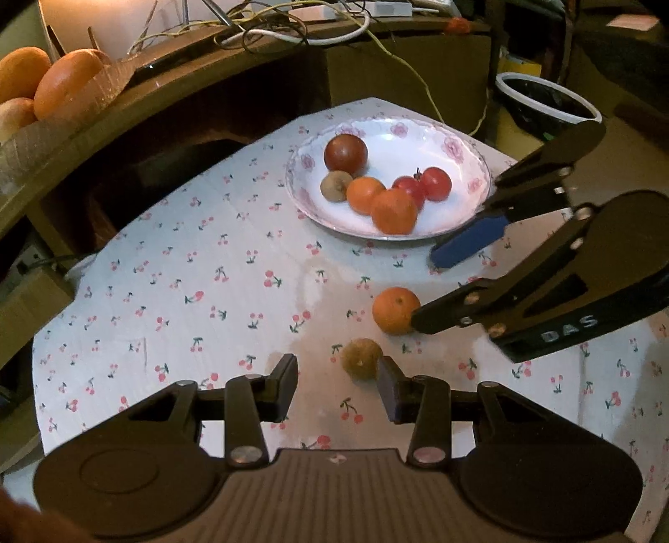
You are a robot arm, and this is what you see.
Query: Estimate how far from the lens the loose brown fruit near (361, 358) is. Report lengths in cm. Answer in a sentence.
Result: Measured from the camera, the loose brown fruit near (361, 358) is 17.6 cm away.
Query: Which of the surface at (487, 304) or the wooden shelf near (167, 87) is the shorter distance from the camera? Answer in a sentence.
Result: For the surface at (487, 304) versus the wooden shelf near (167, 87), closer to the camera is the surface at (487, 304).
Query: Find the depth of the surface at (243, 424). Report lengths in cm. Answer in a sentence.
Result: The distance from the camera to the surface at (243, 424) is 7.3 cm.
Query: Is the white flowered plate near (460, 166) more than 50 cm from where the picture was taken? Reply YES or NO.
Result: NO
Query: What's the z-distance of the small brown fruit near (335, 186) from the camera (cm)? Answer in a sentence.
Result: From the lens, the small brown fruit near (335, 186) is about 24.7 cm away.
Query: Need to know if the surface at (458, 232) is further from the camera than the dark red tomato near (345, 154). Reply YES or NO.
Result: NO
